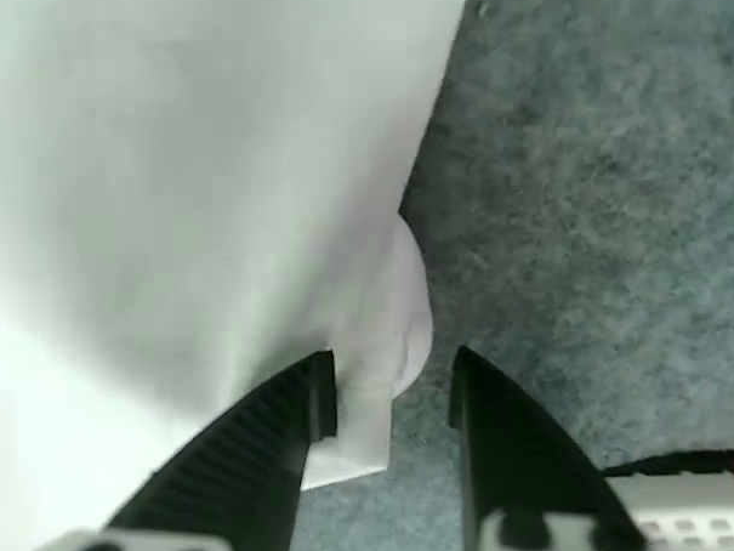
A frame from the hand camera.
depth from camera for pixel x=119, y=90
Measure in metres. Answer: 0.140 metres
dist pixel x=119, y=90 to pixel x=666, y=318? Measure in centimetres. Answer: 16.3 centimetres
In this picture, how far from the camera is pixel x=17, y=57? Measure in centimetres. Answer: 13.6 centimetres
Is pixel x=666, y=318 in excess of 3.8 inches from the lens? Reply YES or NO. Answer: YES
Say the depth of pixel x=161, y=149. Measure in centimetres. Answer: 14.6 centimetres
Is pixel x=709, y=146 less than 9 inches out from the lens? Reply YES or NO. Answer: YES
